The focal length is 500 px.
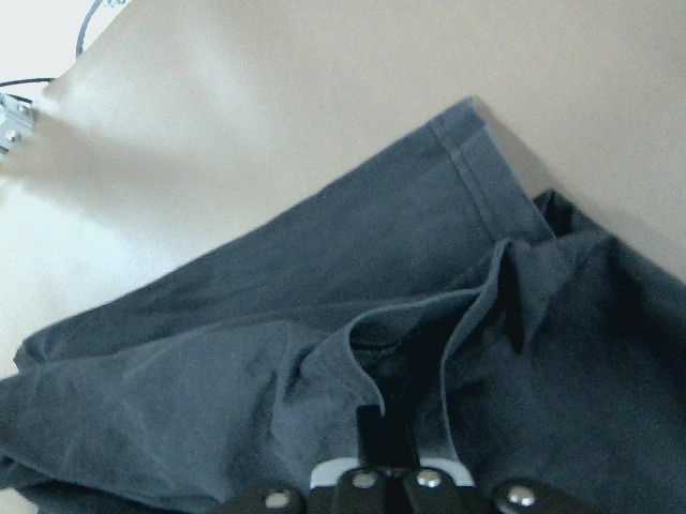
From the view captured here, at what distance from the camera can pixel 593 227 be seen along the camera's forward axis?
0.210m

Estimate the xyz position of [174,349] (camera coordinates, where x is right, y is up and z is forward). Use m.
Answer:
(-0.088, -0.049, 0.258)

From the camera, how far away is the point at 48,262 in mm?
401

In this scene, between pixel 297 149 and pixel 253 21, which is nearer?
pixel 297 149

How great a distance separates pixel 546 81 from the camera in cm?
24.6

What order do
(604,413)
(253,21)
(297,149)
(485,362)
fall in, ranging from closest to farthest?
1. (604,413)
2. (485,362)
3. (297,149)
4. (253,21)

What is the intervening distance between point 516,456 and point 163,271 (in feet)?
0.801

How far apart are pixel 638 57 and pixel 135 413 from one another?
303mm

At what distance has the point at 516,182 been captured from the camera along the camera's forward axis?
23.4cm

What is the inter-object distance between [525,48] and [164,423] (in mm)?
267

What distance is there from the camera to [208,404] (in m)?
0.238

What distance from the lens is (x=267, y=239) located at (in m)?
0.295

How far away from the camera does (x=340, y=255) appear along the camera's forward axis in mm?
267

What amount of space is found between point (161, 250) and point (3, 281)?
0.185 m

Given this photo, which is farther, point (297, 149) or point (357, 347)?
point (297, 149)

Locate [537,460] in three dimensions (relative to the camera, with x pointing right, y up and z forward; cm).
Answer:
(7.3, -7.8, 18.8)

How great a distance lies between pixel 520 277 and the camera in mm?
208

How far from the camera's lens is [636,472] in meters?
0.177

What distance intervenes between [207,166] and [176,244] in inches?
2.34

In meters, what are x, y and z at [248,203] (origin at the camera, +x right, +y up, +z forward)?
(-0.061, 0.033, 0.315)

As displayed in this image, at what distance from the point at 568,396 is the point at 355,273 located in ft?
0.377

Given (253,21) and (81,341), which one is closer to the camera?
(81,341)

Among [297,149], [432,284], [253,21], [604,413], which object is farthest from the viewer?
[253,21]
